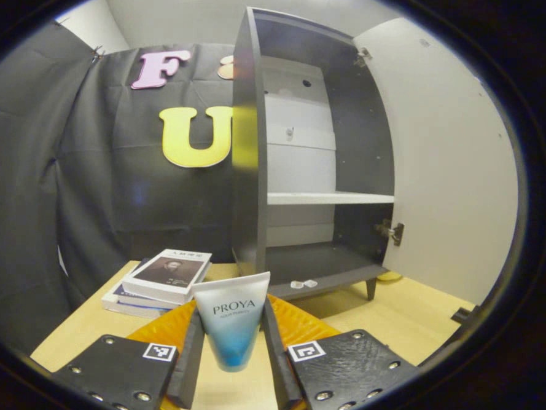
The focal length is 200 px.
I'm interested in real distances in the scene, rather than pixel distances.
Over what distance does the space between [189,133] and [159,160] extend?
0.604 ft

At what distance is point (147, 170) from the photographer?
0.669m

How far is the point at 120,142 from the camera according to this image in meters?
0.608

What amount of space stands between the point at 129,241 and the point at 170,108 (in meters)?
0.700

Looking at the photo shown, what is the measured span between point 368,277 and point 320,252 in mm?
187

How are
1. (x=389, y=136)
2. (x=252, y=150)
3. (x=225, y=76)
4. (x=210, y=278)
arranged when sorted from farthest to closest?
(x=225, y=76) > (x=210, y=278) > (x=389, y=136) > (x=252, y=150)

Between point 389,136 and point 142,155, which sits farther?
point 142,155

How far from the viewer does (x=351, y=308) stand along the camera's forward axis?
18.42 inches

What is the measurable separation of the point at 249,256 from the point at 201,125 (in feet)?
2.201

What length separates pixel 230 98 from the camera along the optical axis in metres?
0.775

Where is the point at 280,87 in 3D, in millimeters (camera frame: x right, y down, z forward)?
(55, -492, 615)

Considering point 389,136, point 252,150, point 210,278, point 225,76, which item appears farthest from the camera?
point 225,76

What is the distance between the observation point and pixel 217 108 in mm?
744

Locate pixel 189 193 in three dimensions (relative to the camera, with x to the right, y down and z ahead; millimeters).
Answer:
(-336, -54, 741)

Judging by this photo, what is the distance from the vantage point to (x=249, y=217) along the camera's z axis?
1.254ft

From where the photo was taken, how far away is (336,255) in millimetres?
554

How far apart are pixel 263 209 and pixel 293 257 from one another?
0.277 meters

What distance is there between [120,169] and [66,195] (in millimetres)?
326

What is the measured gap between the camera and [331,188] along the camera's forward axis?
0.706m

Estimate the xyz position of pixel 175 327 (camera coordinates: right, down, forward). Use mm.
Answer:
(-50, 80, 81)

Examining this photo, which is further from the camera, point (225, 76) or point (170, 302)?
point (225, 76)

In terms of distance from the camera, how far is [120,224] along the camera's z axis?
63.8 cm
